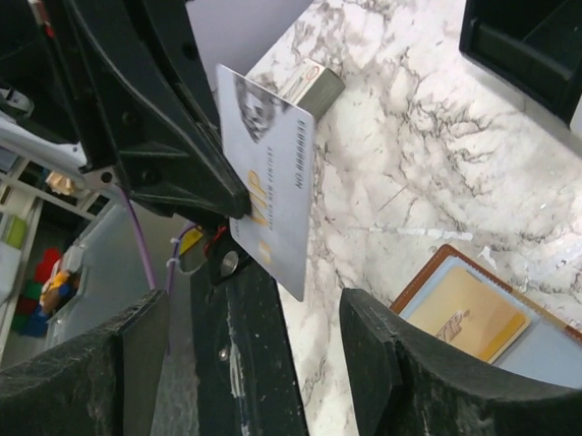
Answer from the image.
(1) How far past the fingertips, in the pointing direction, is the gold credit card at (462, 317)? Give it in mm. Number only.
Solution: 52
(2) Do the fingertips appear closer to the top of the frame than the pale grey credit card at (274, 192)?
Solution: no
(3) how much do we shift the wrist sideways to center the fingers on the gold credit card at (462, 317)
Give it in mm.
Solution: 121 right
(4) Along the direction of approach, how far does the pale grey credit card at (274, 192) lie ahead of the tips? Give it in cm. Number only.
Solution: 3.8
